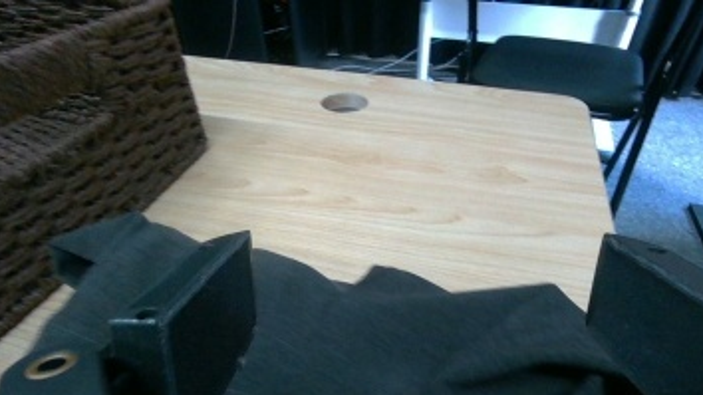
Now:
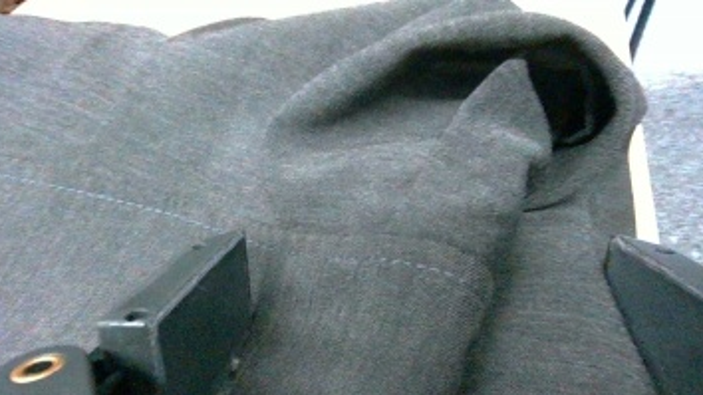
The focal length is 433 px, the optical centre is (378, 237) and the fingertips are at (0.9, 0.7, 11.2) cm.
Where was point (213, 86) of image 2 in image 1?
[378, 338]
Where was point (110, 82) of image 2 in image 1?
[305, 325]
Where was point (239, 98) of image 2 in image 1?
[395, 349]
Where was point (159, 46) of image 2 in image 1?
[337, 301]
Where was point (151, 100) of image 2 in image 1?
[335, 343]
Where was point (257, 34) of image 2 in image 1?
[409, 306]
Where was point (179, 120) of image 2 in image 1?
[355, 360]
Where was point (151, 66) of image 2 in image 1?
[333, 317]
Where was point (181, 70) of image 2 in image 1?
[355, 323]
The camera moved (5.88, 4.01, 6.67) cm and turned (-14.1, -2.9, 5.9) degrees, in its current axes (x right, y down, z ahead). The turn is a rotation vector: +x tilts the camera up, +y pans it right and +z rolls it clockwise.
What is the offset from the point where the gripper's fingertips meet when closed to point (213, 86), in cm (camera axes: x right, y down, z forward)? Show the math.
In image 1: (378, 338)
Lens distortion: small
Corrected for the turn = (378, 338) rotated by (14.1, 2.9, -5.9) degrees = (404, 228)
Parallax in x = 404 - 213 = 191 px
Pixels from centre = 404 - 378 = 26 px
Depth = (focal length * move right - pixels from centre * move ahead) / parallax = (433 * 5.88 - 26 * 6.67) / 191 = (2546.04 - 173.42) / 191 = 2372.62 / 191 = 12.4 cm
Right of the camera = (x - centre x) * depth / focal length = (213 - 378) * 12.4 / 433 = -4.7 cm
Down from the camera = (y - centre y) * depth / focal length = (86 - 237) * 12.4 / 433 = -4.3 cm
Offset = (right, down, depth) - fingertips = (-4.7, -4.3, 12.4) - (0.9, 0.7, 11.2) = (-5.6, -5.0, 1.2) cm
Would closing now pinch that exact spot? no
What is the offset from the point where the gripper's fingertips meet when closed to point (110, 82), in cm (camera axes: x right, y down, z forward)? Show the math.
In image 1: (305, 325)
Lens distortion: small
Corrected for the turn = (305, 325) rotated by (14.1, 2.9, -5.9) degrees = (332, 223)
Parallax in x = 332 - 110 = 222 px
Pixels from centre = 332 - 378 = -46 px
Depth = (focal length * move right - pixels from centre * move ahead) / parallax = (433 * 5.88 - (-46) * 6.67) / 222 = (2546.04 - (-306.82)) / 222 = 2852.86 / 222 = 12.9 cm
Right of the camera = (x - centre x) * depth / focal length = (110 - 378) * 12.9 / 433 = -8.0 cm
Down from the camera = (y - centre y) * depth / focal length = (82 - 237) * 12.9 / 433 = -4.6 cm
Offset = (right, down, depth) - fingertips = (-8.0, -4.6, 12.9) - (0.9, 0.7, 11.2) = (-8.9, -5.3, 1.7) cm
Would closing now pinch that exact spot? no
